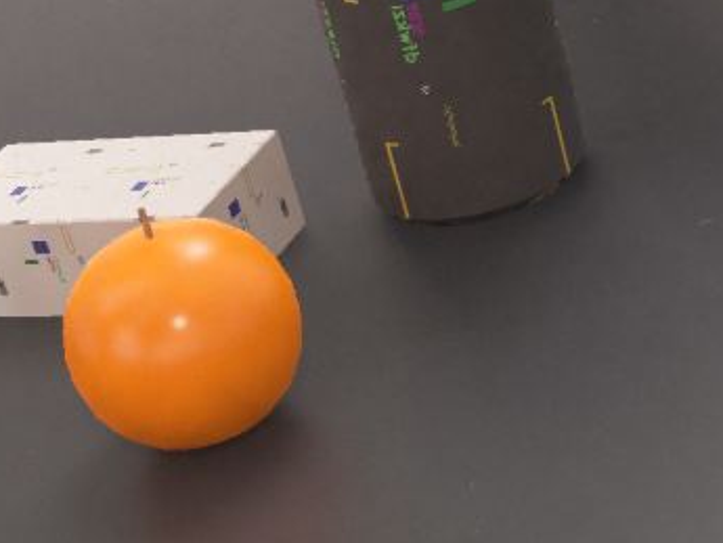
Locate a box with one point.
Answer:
[91,200]

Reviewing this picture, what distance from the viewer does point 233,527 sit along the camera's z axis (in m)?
0.724

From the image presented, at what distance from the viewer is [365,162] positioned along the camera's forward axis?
0.876 meters

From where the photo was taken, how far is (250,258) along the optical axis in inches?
29.48

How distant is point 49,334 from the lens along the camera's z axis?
0.876 meters
